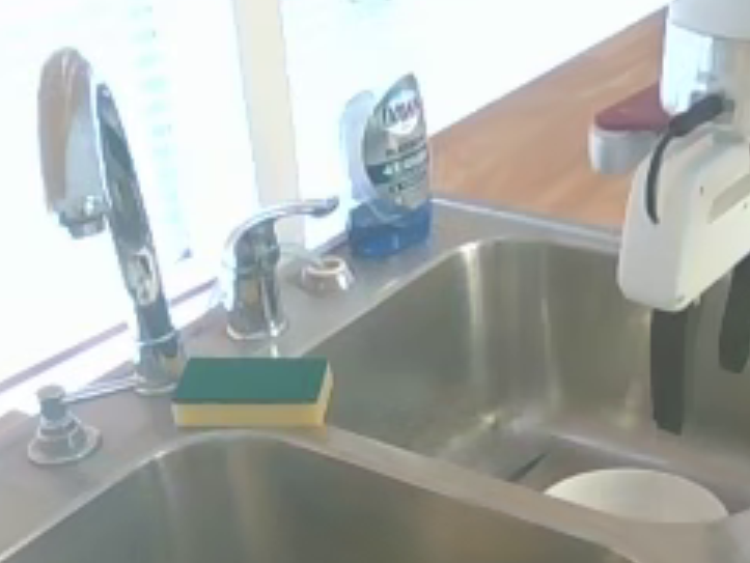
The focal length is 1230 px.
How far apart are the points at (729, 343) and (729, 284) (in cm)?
4.0
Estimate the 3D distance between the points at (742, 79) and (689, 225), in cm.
7.8
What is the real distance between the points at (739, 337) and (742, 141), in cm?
16.4
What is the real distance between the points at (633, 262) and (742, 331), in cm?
16.8
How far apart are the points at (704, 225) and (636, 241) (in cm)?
3.7
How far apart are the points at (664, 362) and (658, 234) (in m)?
0.103
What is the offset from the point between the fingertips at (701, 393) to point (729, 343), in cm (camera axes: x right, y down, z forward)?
2.1, -3.2, 2.0
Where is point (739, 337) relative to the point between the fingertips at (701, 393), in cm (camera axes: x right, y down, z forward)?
2.6, -3.6, 1.5
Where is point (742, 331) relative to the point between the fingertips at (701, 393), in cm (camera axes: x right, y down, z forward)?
2.7, -3.9, 1.1
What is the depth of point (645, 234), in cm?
61.1
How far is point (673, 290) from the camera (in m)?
0.617
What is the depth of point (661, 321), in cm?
67.5
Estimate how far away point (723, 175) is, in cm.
62.1
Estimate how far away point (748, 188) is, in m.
0.663
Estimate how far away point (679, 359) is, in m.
0.683
